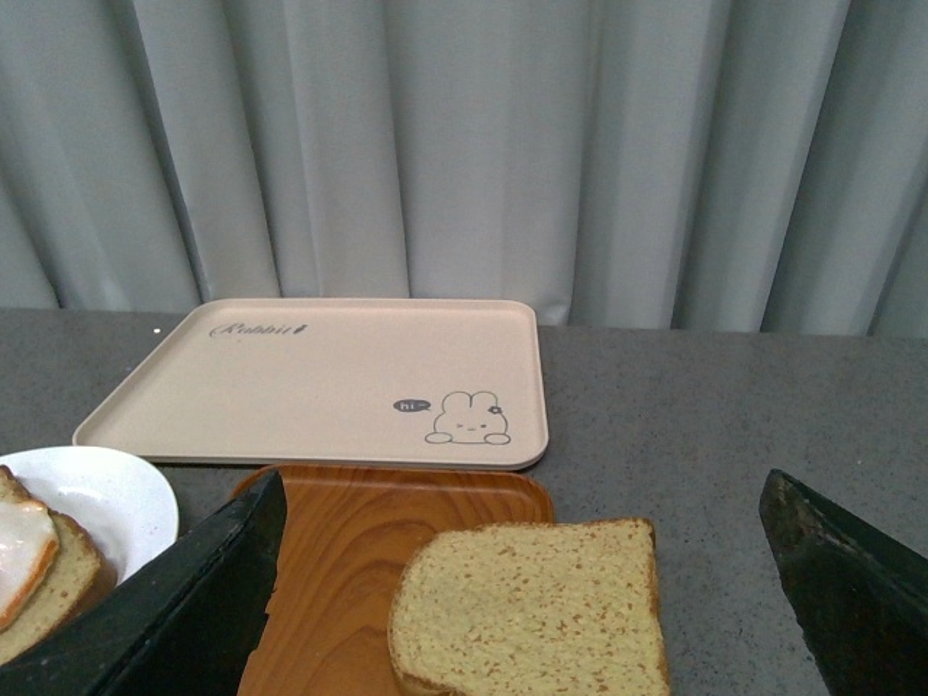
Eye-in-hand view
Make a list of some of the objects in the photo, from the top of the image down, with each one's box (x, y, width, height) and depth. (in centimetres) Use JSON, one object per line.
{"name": "gray curtain", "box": [0, 0, 928, 336], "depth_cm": 55.3}
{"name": "beige rectangular tray", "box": [72, 299, 476, 171], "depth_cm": 52.5}
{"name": "white plate", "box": [0, 447, 178, 136], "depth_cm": 37.5}
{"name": "brown wooden tray", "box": [238, 464, 316, 232], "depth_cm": 38.0}
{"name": "bread slice", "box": [0, 465, 116, 199], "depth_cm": 32.3}
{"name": "bread slice", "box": [389, 518, 281, 178], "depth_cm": 29.8}

